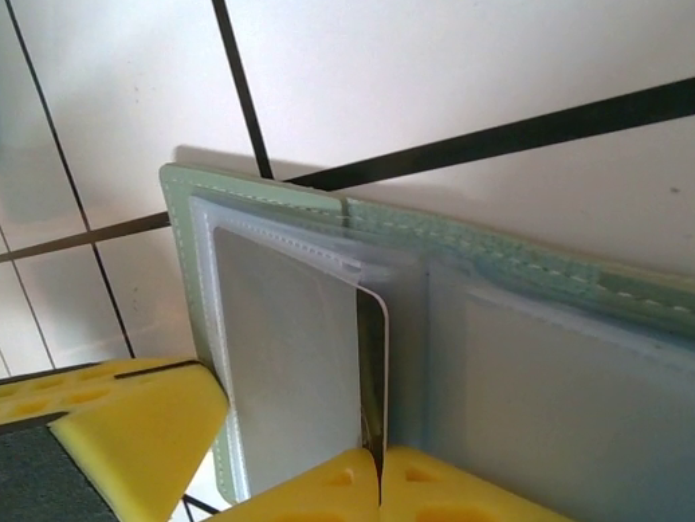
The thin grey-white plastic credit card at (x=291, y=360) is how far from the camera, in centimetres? 11.6 centimetres
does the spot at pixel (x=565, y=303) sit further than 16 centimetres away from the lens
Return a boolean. false
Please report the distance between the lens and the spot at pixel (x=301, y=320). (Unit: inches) 4.3 inches
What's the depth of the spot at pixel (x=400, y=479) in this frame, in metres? 0.076 metres
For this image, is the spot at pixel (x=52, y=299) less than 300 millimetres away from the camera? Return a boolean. true
